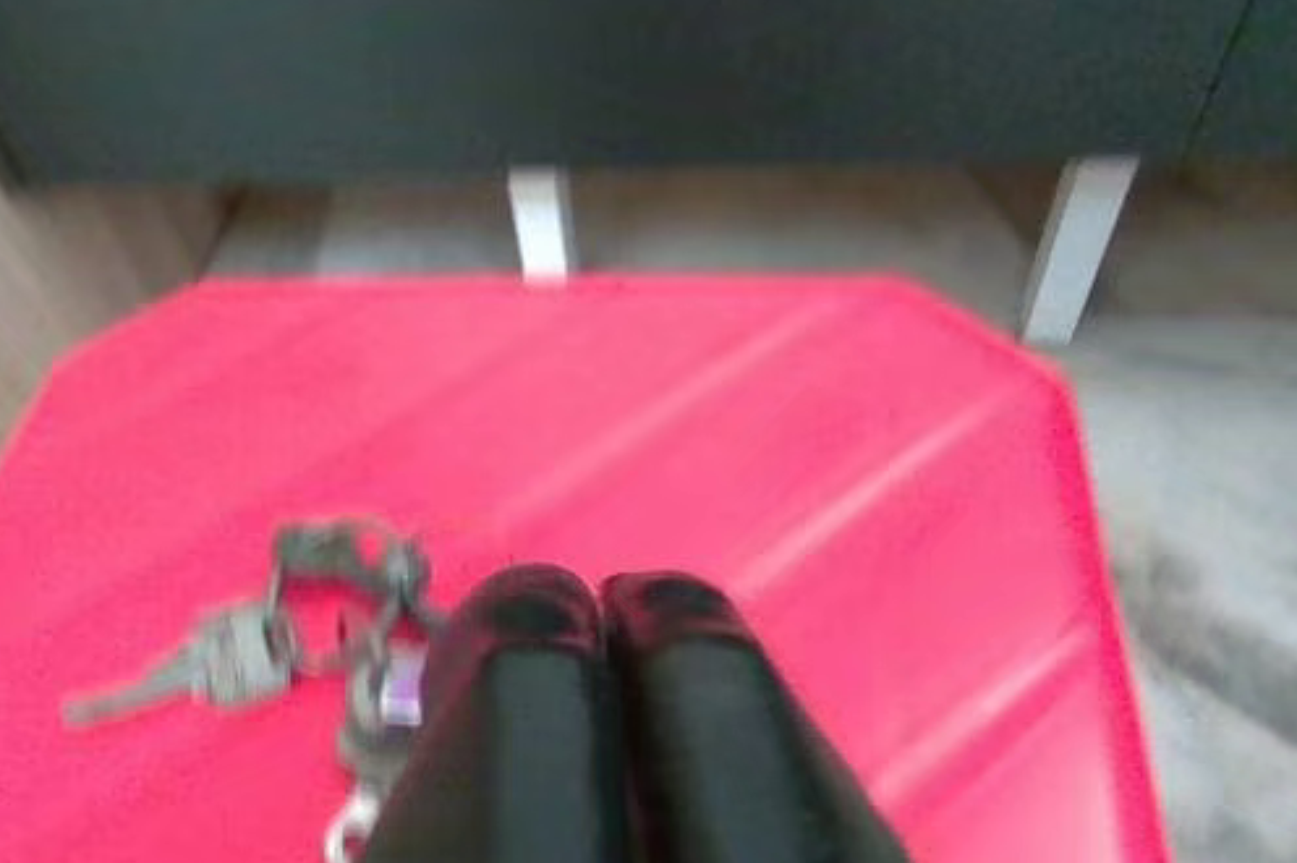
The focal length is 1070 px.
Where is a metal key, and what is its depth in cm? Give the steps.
Location: (231, 662)
Edge pixels: (68, 724), (291, 635)
Span in pixels = √((291 - 68)² + (724 - 635)²) = 240 px
Real span ≈ 4.9 cm
Depth = focal length · real span / span in pixels = 1070 · 4.9 / 240 = 21.8 cm
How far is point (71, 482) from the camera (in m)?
0.261
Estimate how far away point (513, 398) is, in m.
0.259
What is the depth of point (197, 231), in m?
0.952
